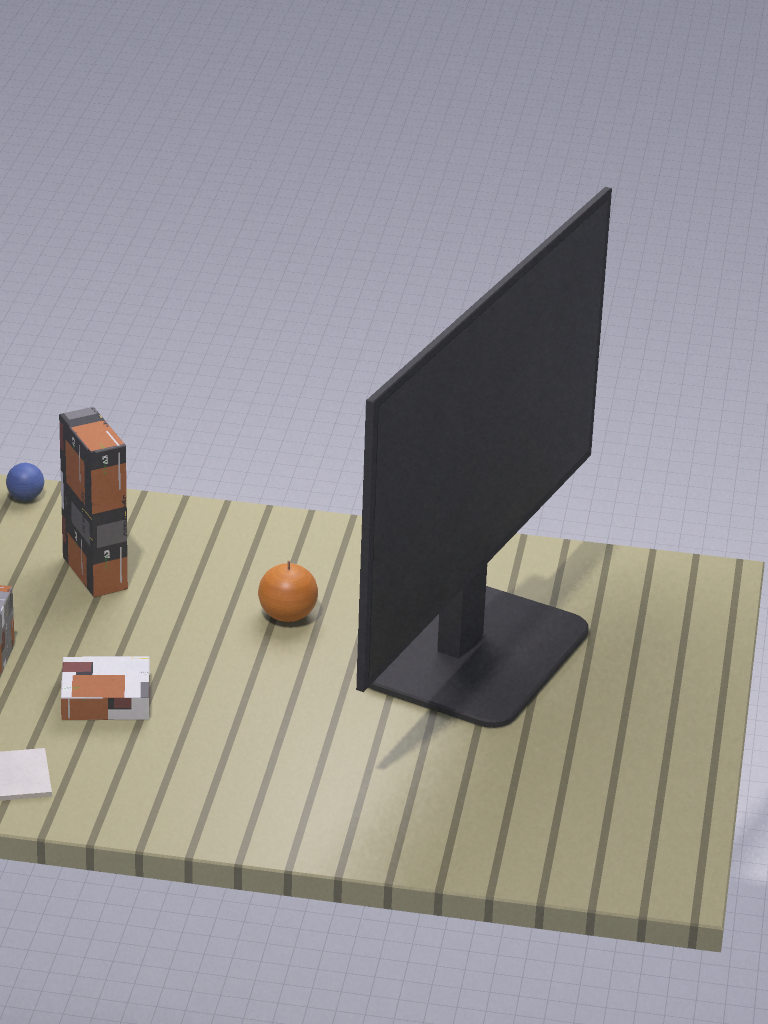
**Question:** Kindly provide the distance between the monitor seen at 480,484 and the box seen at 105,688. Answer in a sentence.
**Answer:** It's about 1.4 feet.

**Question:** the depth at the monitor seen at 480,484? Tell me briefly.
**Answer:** 10.0 feet, roughly.

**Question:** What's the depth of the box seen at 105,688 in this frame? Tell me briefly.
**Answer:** Looks like 10.0 feet.

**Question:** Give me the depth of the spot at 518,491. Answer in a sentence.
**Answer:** The spot at 518,491 sits about 10.3 feet away.

